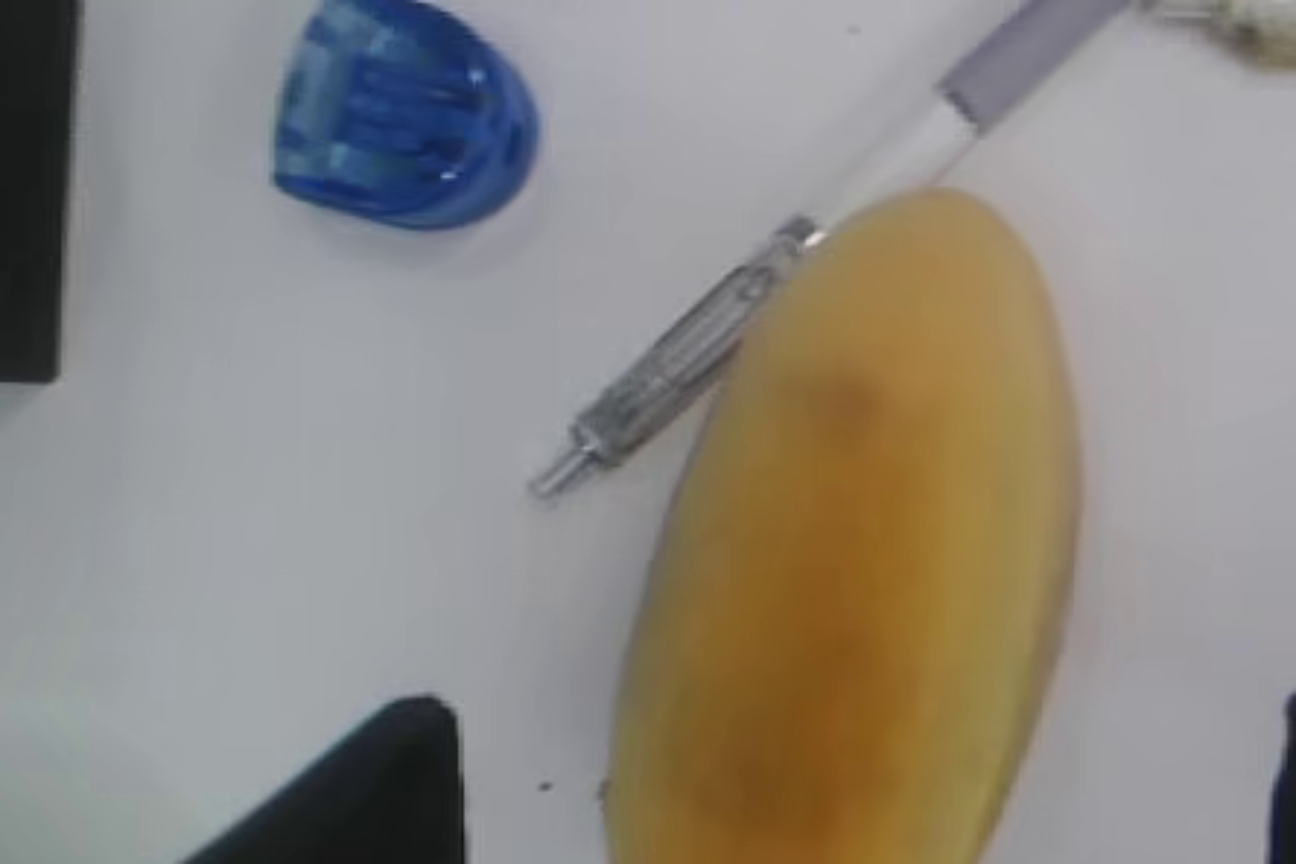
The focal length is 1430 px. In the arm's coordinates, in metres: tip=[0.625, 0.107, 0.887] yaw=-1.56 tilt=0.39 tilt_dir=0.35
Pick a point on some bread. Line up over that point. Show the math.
Bread: pixel (839, 614)
Spot straight below the gripper: (923, 667)
Error right in the picture ≈ -0.011 m
Error up in the picture ≈ 0.006 m
Picture right, in the arm's axes = (cos(yaw), sin(yaw)) = (cos(-1.56), sin(-1.56)) = (0.011, -1.000)
Picture up, in the arm's axes = (-sin(yaw), cos(yaw)) = (1.000, 0.011)
Move = error right · picture right + error up · picture up = -0.011 · (0.011, -1.000) + 0.006 · (1.000, 0.011) = (0.006, 0.011) m
Goal = tip + move = (0.625, 0.107) + (0.006, 0.011) = (0.631, 0.118) m
Distance to move = √(0.006² + 0.011²) = 0.013 m
Already lined up (within 0.02 m)? 0.013 < 0.02, so yes
